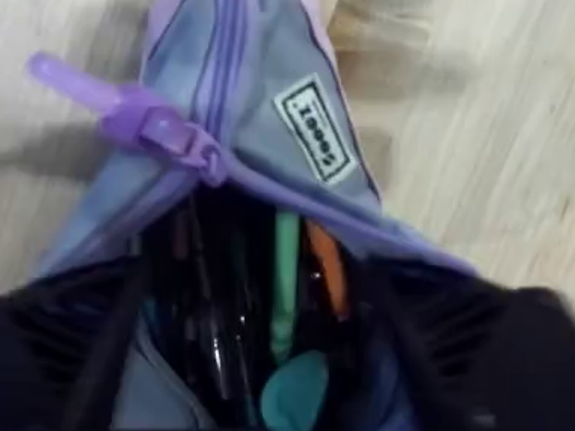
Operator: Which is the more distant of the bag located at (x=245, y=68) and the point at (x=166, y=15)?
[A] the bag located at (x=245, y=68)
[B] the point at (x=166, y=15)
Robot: B
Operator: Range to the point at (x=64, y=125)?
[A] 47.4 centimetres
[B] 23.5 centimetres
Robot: B
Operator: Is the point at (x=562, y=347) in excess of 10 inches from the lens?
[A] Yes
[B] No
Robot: B
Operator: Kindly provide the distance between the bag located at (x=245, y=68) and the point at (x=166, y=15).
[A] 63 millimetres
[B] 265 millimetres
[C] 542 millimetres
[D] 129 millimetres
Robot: A
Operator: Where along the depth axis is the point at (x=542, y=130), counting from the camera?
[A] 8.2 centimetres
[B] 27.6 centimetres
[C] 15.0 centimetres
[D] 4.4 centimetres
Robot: B
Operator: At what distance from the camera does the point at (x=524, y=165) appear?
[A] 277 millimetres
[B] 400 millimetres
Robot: A
